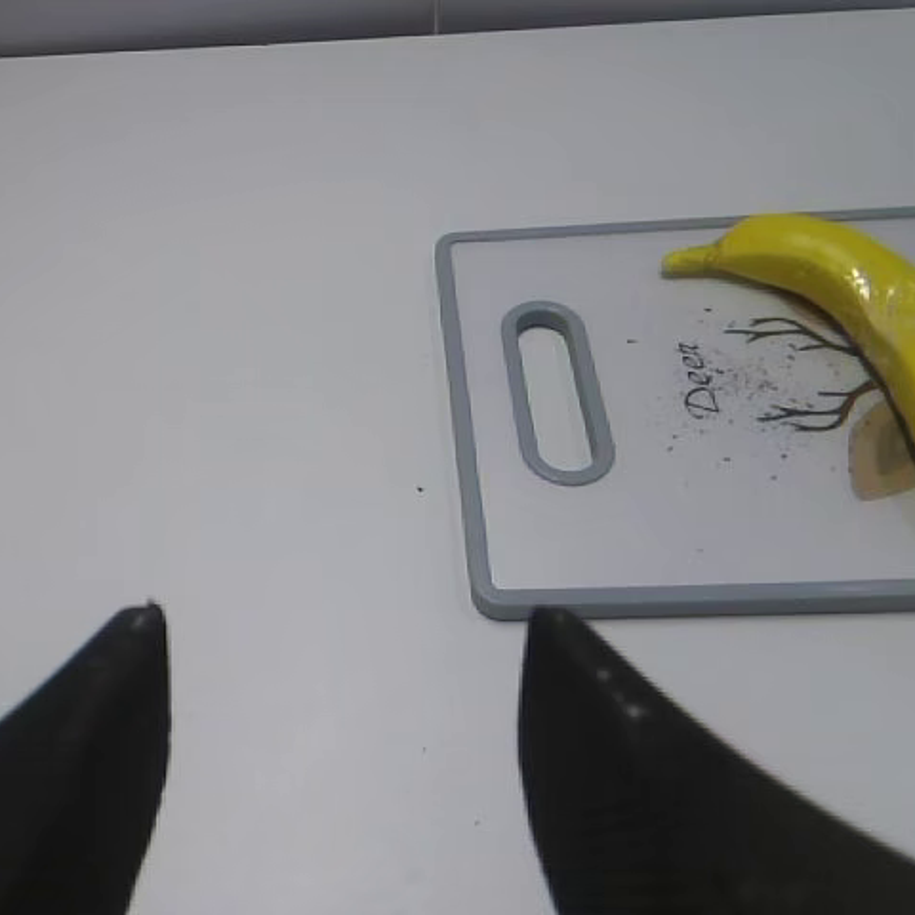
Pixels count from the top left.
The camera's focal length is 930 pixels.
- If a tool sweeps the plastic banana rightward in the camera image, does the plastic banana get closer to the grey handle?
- no
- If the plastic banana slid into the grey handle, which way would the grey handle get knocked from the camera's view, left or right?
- left
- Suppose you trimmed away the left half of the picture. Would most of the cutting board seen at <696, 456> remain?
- yes
